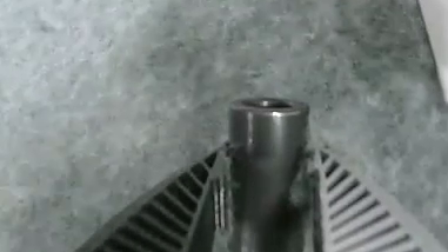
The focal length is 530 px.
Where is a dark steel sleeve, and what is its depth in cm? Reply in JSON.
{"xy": [268, 128], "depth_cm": 12.5}
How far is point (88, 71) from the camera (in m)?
0.226
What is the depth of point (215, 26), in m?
0.215
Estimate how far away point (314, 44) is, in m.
0.197
